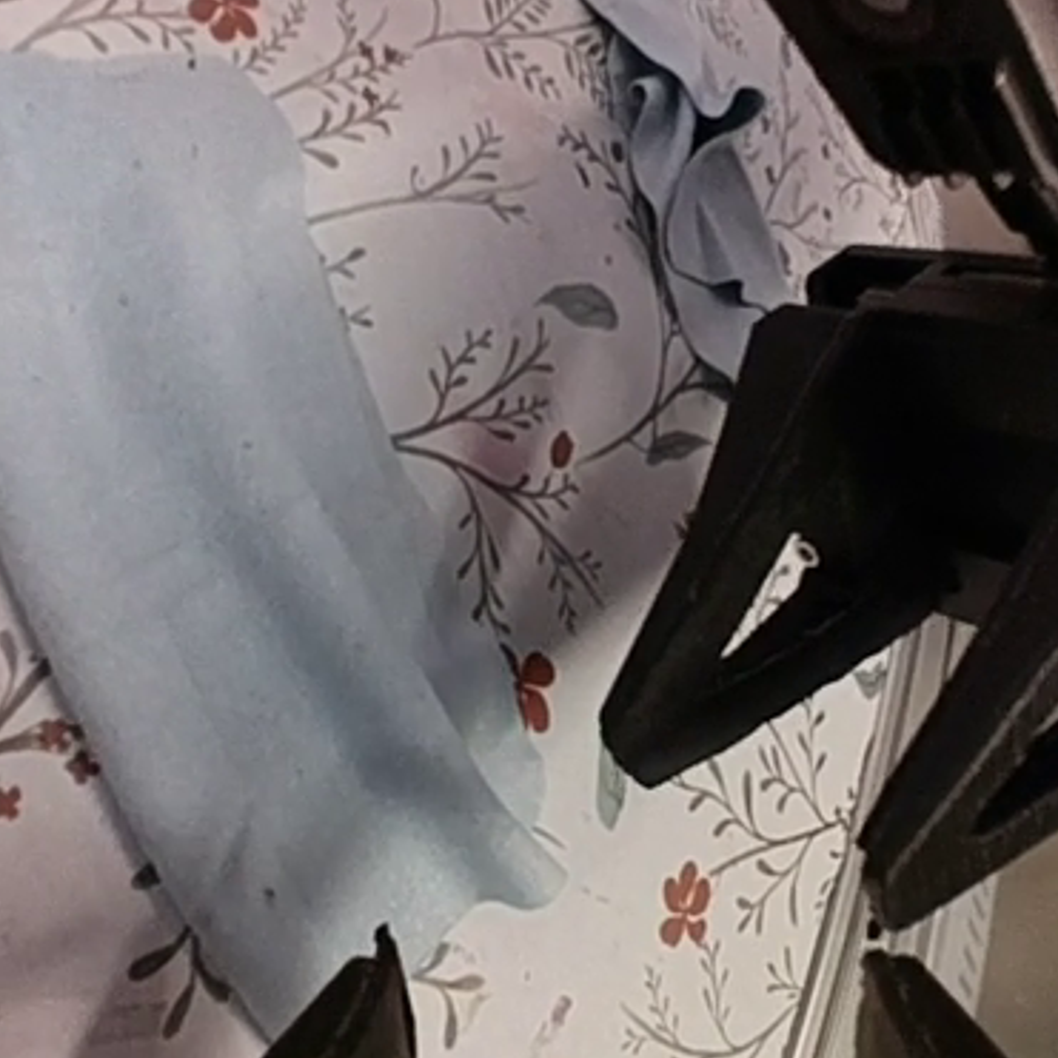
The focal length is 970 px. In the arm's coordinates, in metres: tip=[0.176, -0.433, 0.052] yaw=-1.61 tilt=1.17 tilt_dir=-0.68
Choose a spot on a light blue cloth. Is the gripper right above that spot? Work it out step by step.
Light blue cloth: at (218, 537)
Where the gripper would land: (351, 967)
Offset right in the picture ≈ -0.029 m
Offset up in the picture ≈ 0.053 m
Picture right, in the arm's axes = (cos(yaw), sin(yaw)) = (cos(-1.61), sin(-1.61)) = (-0.039, -0.999)
Picture up, in the arm's axes = (-sin(yaw), cos(yaw)) = (0.999, -0.039)
Move = offset right · picture right + offset up · picture up = -0.029 · (-0.039, -0.999) + 0.053 · (0.999, -0.039) = (0.054, 0.027) m
New position = tip + move = (0.176, -0.433) + (0.054, 0.027) = (0.230, -0.406) m
Length of the move = √(0.054² + 0.027²) = 0.060 m
Lined up (within 0.02 m)? 0.060 ≥ 0.02, so no
